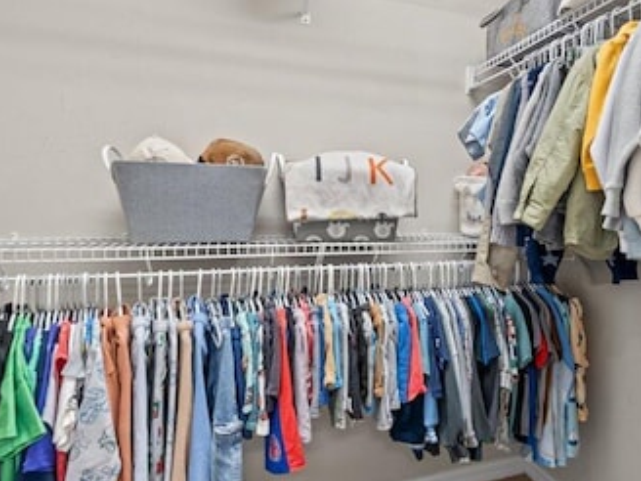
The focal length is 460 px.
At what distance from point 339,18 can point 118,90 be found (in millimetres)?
823

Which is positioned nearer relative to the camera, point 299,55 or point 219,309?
point 219,309

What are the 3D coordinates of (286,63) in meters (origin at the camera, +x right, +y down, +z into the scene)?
(-0.11, -0.67, 1.73)

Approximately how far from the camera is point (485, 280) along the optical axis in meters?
1.48

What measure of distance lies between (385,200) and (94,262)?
0.96 meters

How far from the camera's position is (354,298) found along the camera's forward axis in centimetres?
148

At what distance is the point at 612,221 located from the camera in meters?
0.90

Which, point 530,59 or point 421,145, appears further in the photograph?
point 421,145

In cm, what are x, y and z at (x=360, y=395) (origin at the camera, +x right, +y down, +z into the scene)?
(14, 46, 140)

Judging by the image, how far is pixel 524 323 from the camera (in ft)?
4.70

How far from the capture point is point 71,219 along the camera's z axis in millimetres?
1667

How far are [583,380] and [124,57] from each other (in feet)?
6.38

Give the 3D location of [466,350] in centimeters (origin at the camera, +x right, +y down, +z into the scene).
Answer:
(47, 34, 141)

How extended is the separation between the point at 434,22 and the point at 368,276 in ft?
3.59

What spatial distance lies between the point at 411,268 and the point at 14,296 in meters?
1.23

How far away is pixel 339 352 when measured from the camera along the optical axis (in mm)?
1363

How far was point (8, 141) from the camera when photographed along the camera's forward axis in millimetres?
1609

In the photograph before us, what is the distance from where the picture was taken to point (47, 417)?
4.04ft

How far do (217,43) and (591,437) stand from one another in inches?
77.8

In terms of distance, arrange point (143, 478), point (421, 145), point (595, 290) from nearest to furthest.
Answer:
point (143, 478), point (595, 290), point (421, 145)

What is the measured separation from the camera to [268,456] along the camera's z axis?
4.52 feet

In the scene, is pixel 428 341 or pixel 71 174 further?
pixel 71 174

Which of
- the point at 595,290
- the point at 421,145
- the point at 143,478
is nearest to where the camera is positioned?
the point at 143,478
